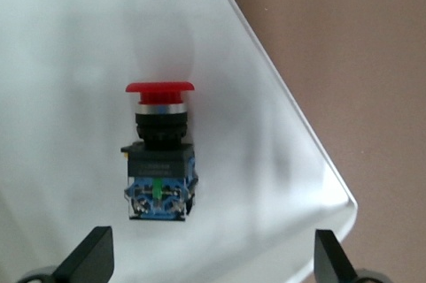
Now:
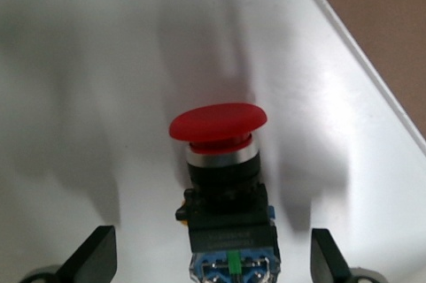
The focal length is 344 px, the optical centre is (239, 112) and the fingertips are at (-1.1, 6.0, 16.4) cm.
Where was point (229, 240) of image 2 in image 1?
[154, 169]
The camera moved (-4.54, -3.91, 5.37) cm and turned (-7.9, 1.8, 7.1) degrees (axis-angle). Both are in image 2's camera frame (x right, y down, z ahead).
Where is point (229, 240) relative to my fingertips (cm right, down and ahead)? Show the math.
Match in image 1: (154, 169)
Lens distortion: small
Without the rotation = (154, 169) rotated by (7.9, -1.8, -7.1) degrees = (149, 132)
Disparity in y = 132 - 240 = -108 px
Pixels from centre = 132 - 112 = 20 px
Depth = (focal length * move down - pixels from centre * move ahead) / disparity = (344 * (-3.91) - 20 * 5.37) / (-108) = (-1345.04 - 107.4) / (-108) = -1452.44 / (-108) = 13.4 cm
Right of the camera = (x - centre x) * depth / focal length = (229 - 239) * 13.4 / 344 = -0.4 cm
Down from the camera = (y - centre y) * depth / focal length = (240 - 112) * 13.4 / 344 = 5.0 cm
Offset = (right, down, depth) - fingertips = (-0.4, 5.0, 13.4) - (-1.1, 6.0, 16.4) = (0.7, -1.0, -3.0) cm
Would the fingertips close on that exact spot? maybe
